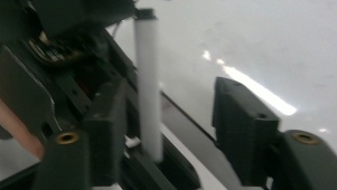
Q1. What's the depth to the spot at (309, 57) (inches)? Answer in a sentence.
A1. From the lens, the spot at (309, 57) is about 8.0 in away.

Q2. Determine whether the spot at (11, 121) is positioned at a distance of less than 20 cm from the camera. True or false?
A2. true

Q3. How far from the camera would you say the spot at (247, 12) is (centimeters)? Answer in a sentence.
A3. The spot at (247, 12) has a depth from the camera of 23.7 cm.

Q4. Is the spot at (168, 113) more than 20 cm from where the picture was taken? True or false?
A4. true

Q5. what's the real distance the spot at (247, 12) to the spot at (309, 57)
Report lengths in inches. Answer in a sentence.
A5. A straight line from the spot at (247, 12) to the spot at (309, 57) would be 2.8 in long.

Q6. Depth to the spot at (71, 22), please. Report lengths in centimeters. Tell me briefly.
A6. The spot at (71, 22) sits 9.5 cm from the camera.

